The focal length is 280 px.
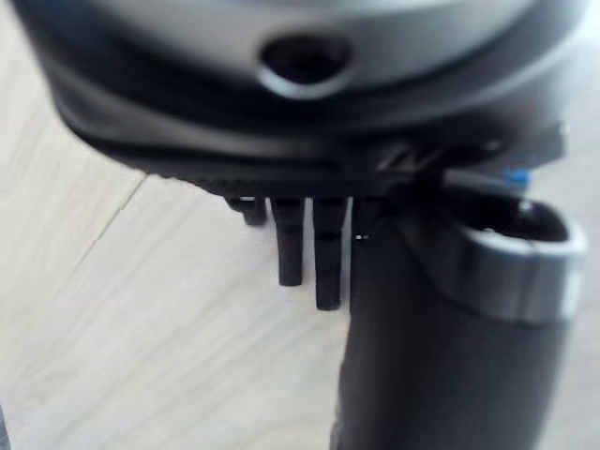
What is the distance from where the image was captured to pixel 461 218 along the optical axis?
2.20 inches

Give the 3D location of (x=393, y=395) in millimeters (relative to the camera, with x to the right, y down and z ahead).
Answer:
(18, 35, 65)

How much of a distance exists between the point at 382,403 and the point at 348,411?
16 millimetres

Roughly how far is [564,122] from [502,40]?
11.4 centimetres

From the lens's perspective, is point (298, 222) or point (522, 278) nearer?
point (522, 278)

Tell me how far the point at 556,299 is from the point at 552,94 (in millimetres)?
49

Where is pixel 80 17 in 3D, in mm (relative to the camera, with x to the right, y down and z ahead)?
(-41, -40, 48)

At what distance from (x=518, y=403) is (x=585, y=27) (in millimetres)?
92

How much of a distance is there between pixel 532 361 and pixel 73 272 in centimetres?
30.0

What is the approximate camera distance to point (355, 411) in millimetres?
75

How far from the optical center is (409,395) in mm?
62

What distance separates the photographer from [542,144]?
0.069 meters

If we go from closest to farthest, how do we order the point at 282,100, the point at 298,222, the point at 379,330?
the point at 282,100
the point at 379,330
the point at 298,222

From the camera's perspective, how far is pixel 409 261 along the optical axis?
0.058 m

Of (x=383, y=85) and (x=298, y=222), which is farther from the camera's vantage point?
(x=298, y=222)

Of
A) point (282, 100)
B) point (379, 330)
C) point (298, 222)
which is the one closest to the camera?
point (282, 100)

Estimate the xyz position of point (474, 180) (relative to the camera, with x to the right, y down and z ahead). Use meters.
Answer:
(0.032, -0.012, 0.055)

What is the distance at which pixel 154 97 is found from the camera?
4.7 cm

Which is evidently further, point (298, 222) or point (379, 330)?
point (298, 222)

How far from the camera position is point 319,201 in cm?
9.1

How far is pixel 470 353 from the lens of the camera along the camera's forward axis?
0.056m

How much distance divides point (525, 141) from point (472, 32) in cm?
2.6

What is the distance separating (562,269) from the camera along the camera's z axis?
2.53 inches
